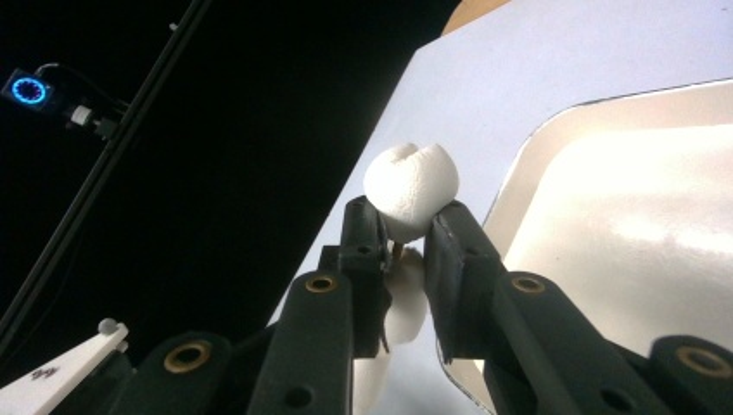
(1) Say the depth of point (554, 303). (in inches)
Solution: 2.5 inches
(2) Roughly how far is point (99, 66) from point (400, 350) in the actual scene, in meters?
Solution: 1.042 meters
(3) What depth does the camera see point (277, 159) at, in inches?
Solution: 41.9 inches
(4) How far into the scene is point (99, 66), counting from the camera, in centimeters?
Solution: 90.9 centimeters
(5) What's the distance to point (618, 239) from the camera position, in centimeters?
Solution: 15.8 centimeters
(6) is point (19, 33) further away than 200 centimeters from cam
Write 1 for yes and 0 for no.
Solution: 0
